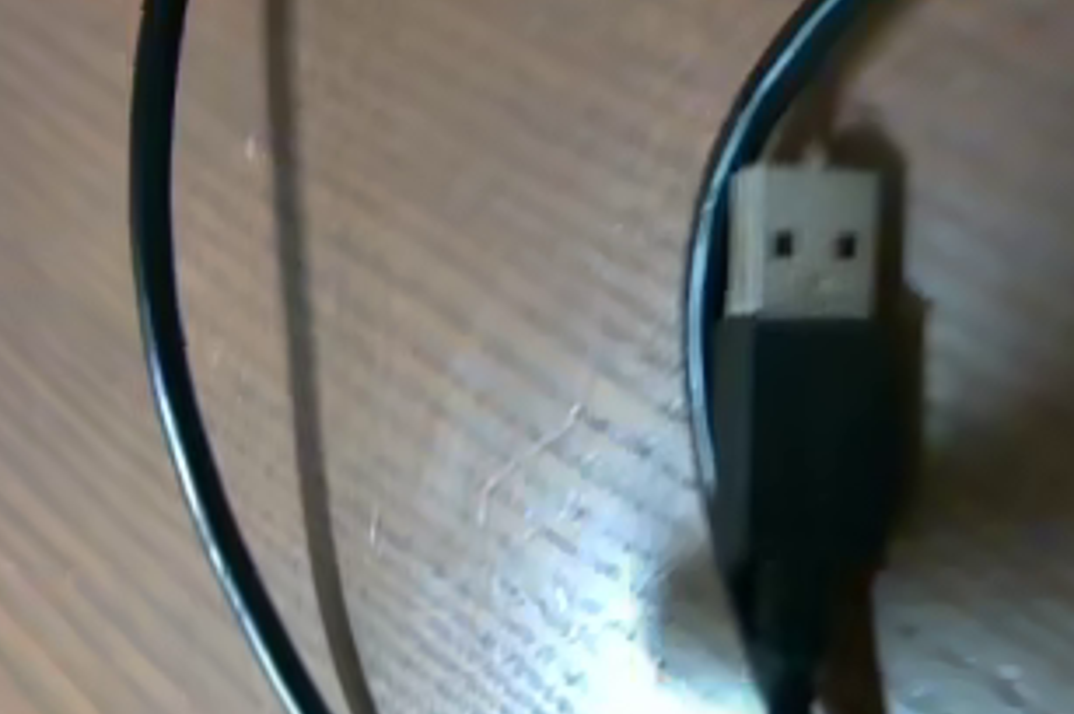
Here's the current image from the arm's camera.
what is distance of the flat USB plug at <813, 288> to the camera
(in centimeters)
10.0 cm.

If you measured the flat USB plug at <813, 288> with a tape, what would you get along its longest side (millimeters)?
46 mm.

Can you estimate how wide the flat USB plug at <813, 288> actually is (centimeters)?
1.6 cm.

